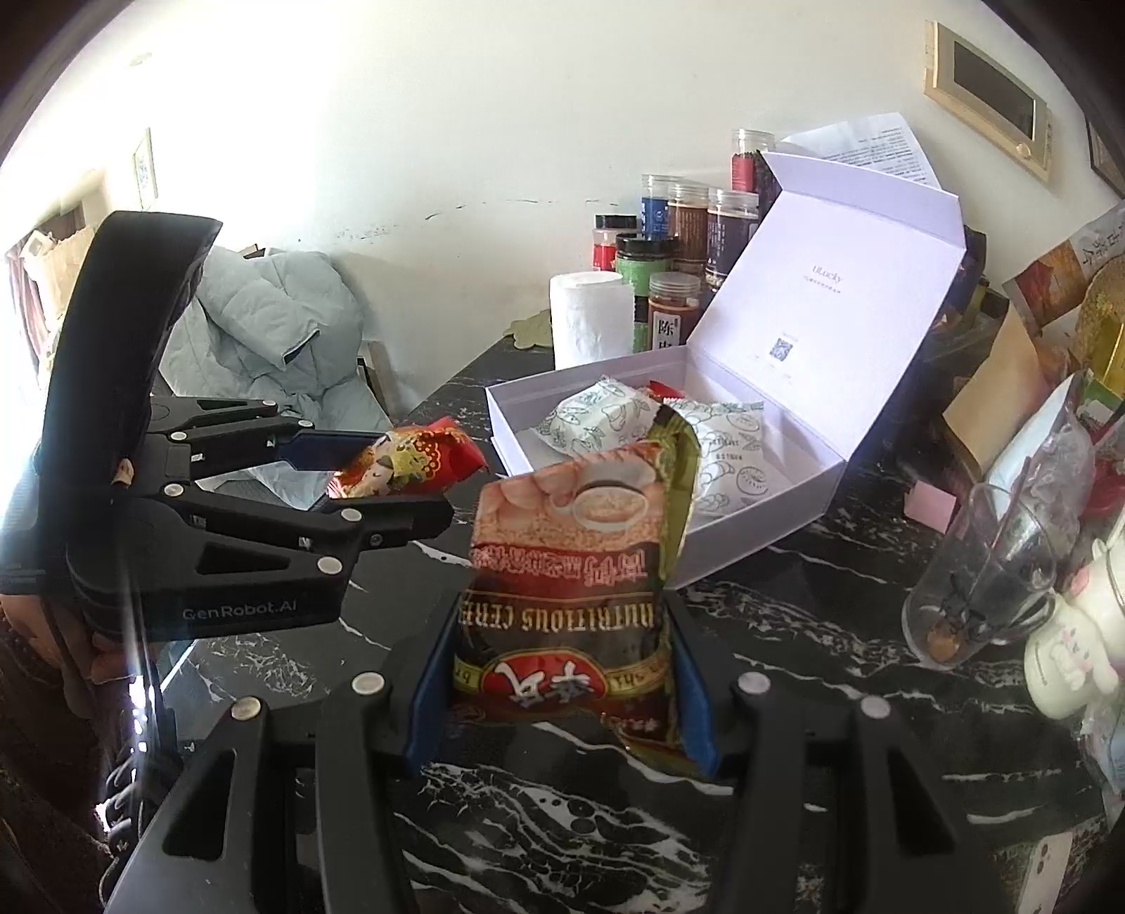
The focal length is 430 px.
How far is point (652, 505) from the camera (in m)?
0.107
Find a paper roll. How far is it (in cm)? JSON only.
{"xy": [591, 306], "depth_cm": 38.9}
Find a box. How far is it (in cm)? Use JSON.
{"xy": [830, 299], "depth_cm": 29.9}
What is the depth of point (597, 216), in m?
0.521
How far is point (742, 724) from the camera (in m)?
0.065
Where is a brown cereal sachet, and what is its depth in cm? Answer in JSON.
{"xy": [576, 544], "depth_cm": 10.2}
